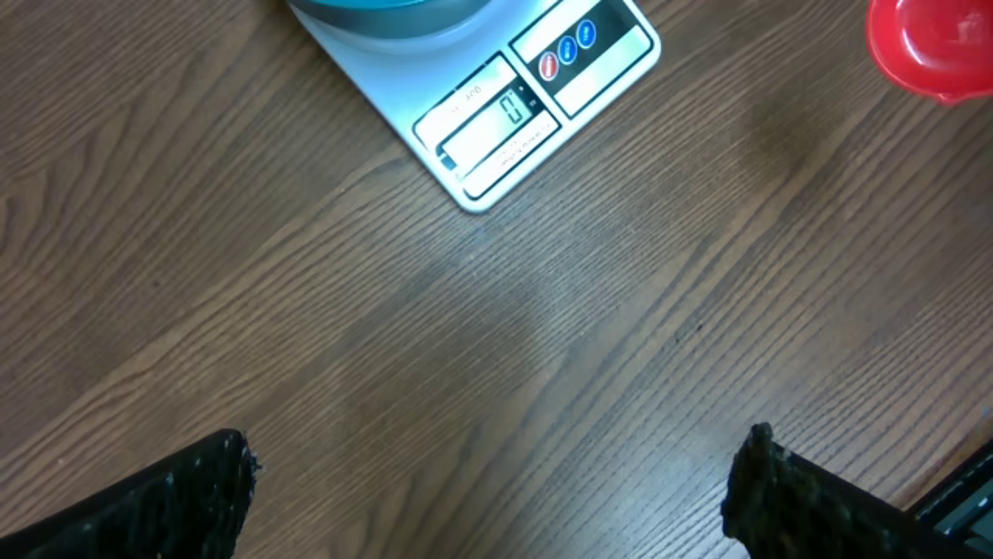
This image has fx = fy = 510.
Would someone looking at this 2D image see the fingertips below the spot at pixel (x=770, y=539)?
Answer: no
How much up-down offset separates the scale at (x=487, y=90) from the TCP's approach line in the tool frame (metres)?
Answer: 0.043 up
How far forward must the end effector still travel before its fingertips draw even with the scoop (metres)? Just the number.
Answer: 0.135
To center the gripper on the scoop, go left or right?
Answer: right
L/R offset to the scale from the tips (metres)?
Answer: 0.006 to the left
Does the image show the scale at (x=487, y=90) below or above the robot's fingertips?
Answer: above
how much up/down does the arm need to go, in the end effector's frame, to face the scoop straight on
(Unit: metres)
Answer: 0.073 up
